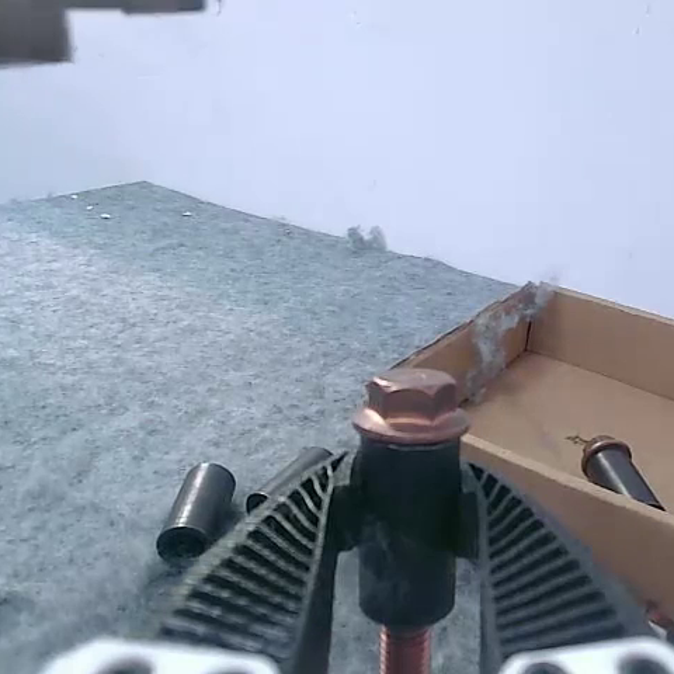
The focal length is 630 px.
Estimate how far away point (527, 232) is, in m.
0.47
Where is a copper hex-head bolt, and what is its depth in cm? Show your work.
Location: (412, 407)
Edge pixels: (365, 406), (457, 406)
Span in the image = 457 − 365 = 92 px
True span ≈ 1.6 cm
Distance from the camera = focal length × true span ÷ span in the image = 630 × 1.6 ÷ 92 = 11.0 cm
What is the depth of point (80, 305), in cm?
39.6
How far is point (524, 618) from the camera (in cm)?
8.2
